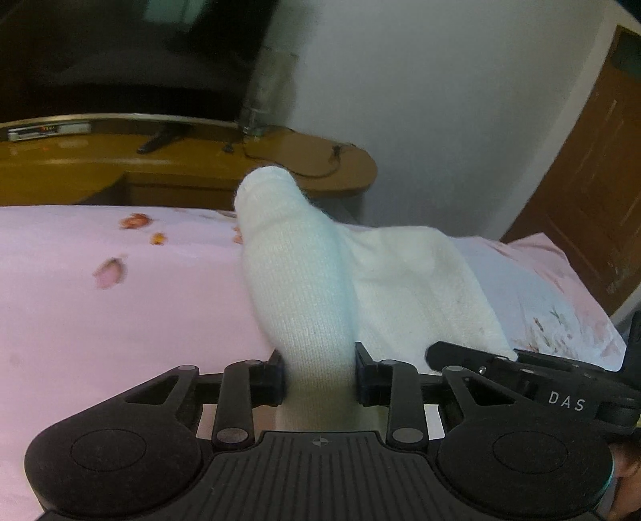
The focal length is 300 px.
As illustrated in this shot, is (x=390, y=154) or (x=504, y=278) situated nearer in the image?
(x=504, y=278)

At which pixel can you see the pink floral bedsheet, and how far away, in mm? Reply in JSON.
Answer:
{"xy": [119, 313], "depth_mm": 221}

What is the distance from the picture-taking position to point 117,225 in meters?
0.300

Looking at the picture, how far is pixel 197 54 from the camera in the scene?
486mm

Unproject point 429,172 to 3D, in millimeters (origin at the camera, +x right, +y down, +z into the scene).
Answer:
(482, -462, 1217)

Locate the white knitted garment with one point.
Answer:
[304, 280]

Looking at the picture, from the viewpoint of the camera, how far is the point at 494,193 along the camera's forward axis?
1.425m

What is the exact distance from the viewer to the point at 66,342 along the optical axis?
0.176 metres

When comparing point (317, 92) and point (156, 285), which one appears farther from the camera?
point (317, 92)

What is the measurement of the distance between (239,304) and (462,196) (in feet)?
4.669

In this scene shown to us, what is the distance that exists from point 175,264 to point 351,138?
91.6 cm

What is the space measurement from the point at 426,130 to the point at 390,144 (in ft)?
0.565

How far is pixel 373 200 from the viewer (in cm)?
125.0

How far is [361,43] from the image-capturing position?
75.5 cm

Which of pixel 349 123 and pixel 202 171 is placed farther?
pixel 349 123

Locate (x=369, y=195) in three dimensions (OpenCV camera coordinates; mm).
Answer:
(205, -344, 1221)

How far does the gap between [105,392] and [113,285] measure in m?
0.109

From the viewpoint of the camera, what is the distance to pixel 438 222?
1.449 metres

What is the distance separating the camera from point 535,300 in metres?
0.566
